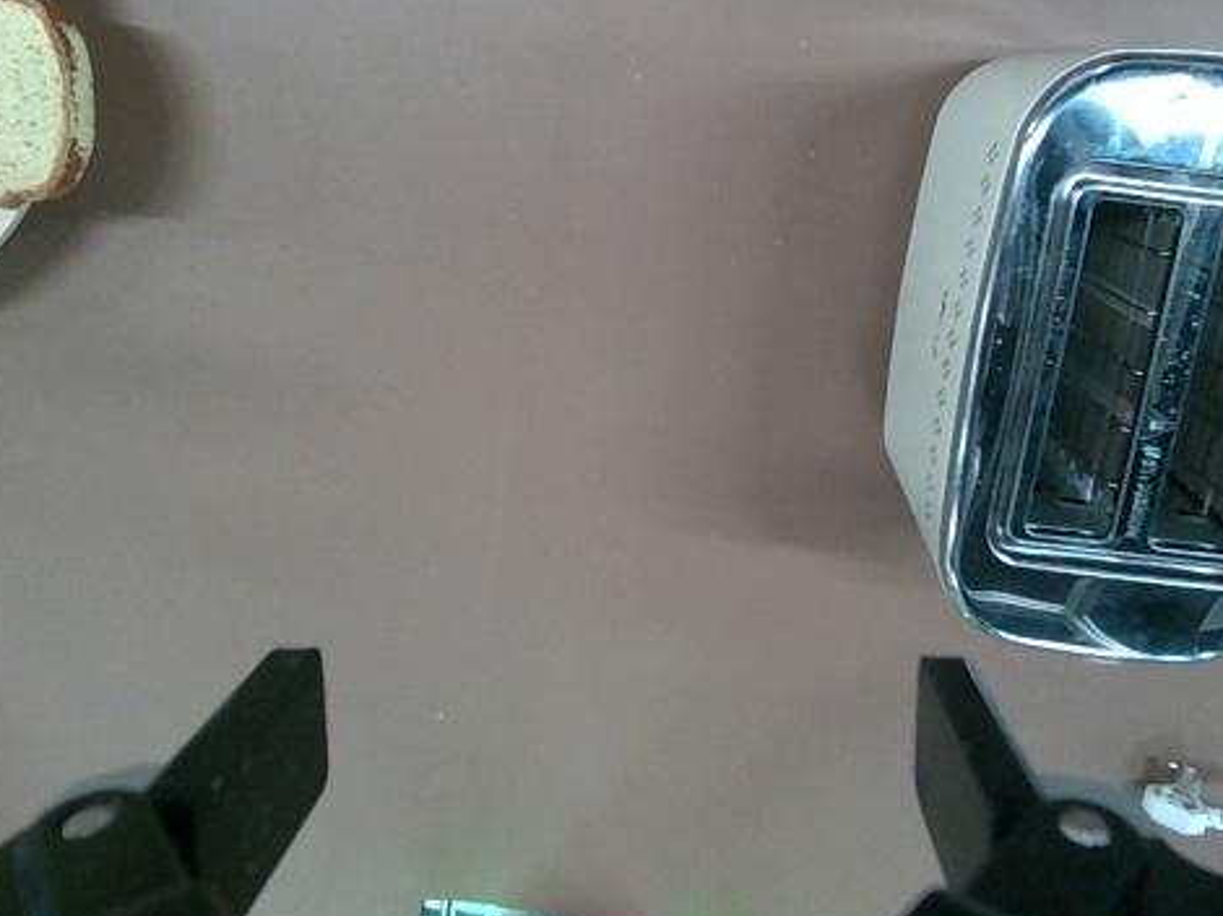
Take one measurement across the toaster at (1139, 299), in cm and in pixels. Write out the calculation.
True span ~ 24.9 cm
Opposite edges: (1069, 651), (1189, 54)
Span in pixels = sqrt((1189 - 1069)**2 + (651 - 54)**2) = 609 px
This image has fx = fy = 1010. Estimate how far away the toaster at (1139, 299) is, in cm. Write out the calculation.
Distance = focal length * true span / span in pixels = 1010 * 24.9 / 609 = 41.3 cm
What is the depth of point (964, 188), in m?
0.454
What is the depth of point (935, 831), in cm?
13.3
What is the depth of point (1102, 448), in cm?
43.6
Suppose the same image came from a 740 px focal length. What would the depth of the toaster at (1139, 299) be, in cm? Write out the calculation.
Distance = focal length * true span / span in pixels = 740 * 24.9 / 609 = 30.3 cm
